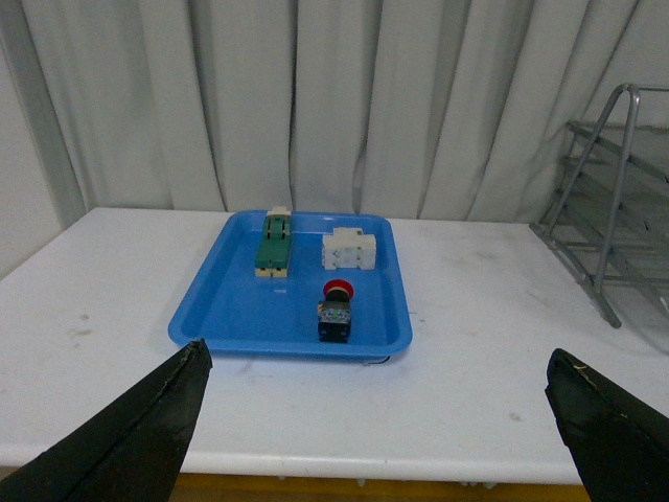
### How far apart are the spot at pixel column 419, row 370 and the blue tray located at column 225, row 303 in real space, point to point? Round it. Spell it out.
Twenty-five centimetres.

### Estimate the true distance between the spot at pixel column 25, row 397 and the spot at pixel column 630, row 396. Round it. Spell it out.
Forty-nine centimetres.

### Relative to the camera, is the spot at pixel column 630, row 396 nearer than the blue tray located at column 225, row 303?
Yes.

